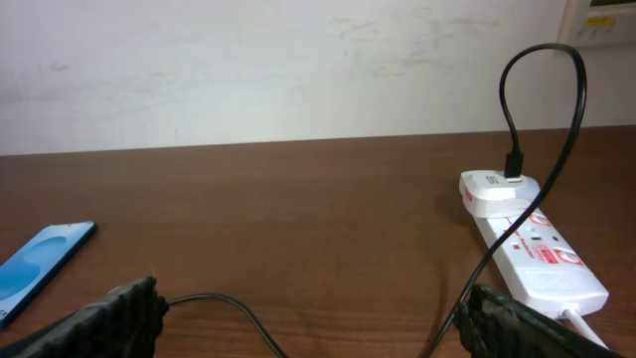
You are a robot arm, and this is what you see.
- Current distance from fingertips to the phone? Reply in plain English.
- Around 42.2 centimetres to the phone.
